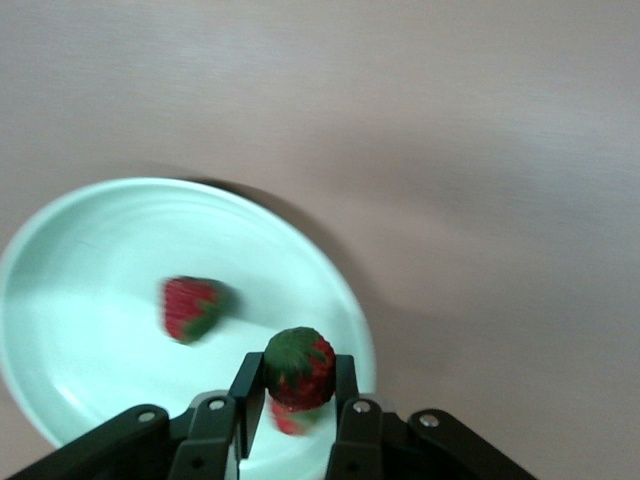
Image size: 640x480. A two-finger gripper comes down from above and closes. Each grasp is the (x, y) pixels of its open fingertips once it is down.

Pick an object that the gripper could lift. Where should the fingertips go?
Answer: [[127, 289], [259, 319]]

